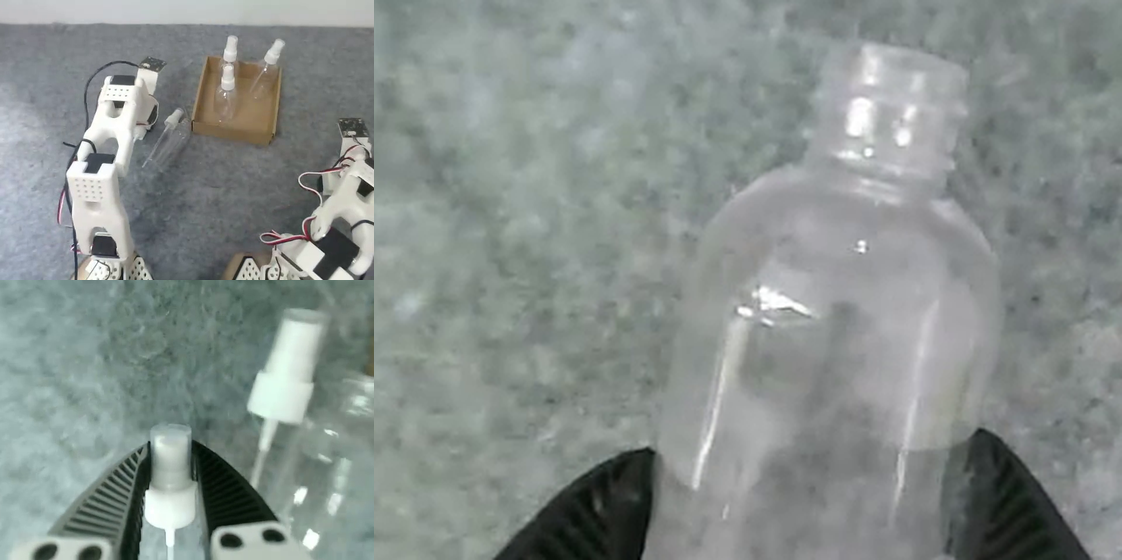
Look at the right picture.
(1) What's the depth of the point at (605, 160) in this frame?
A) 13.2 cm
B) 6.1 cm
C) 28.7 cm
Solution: A)
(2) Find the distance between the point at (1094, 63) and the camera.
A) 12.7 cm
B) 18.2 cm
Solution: A)
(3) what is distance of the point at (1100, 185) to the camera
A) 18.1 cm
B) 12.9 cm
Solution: B)
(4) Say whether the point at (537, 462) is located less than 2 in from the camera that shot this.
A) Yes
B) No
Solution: B)
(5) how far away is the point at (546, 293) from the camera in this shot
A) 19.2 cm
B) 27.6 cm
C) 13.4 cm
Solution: C)
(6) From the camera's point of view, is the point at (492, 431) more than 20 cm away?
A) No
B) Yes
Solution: A)
